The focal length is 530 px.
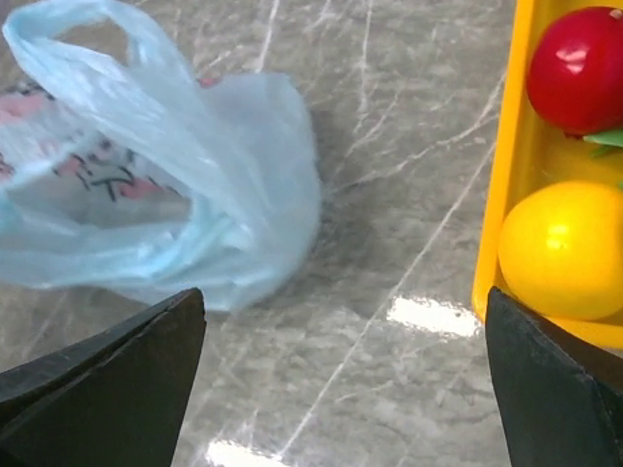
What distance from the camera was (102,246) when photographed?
1.309 feet

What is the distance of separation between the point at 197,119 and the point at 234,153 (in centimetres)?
2.8

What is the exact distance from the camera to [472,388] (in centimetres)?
34.7

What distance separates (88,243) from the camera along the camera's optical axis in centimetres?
39.9

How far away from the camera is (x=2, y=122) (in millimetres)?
379

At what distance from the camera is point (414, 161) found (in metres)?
0.42

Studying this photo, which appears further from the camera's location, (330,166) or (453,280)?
(330,166)

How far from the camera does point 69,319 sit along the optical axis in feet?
1.74

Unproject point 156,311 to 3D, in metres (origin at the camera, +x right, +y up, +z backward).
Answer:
(-0.036, -0.018, -0.127)

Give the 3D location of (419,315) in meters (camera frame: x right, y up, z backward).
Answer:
(0.078, -0.059, -0.379)

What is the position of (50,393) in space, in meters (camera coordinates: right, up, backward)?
(-0.039, -0.024, -0.083)

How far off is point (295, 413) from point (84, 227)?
20.6 centimetres

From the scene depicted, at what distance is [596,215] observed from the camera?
26.2 cm

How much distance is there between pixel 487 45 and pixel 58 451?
0.43 meters

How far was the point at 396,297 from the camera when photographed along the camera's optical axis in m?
0.39

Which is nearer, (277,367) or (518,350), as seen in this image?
(518,350)

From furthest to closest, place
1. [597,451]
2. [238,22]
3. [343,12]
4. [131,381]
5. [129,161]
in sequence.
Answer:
[238,22], [343,12], [129,161], [131,381], [597,451]

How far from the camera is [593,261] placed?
25.9 centimetres

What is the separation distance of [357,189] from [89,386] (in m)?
0.36

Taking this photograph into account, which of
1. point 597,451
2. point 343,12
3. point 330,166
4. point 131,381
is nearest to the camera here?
point 597,451

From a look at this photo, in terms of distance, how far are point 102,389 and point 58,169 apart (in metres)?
0.30

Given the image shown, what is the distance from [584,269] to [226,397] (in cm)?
28.9

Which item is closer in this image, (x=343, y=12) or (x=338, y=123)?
(x=338, y=123)
